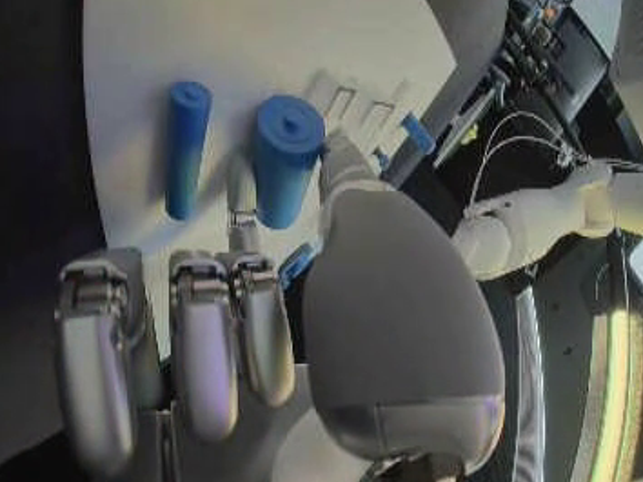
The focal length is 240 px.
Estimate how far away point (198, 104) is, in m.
0.072
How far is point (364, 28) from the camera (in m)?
0.119
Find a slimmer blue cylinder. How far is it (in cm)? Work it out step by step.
Position in the image: (186, 150)
Edge pixels: (184, 221), (190, 83)
Span in the image = √((190 - 184)² + (221 - 83)²) = 138 px
Actual span ≈ 4.9 cm
Distance = focal length × actual span / span in the image = 240 × 4.9 / 138 = 8.5 cm
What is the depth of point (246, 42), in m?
0.083
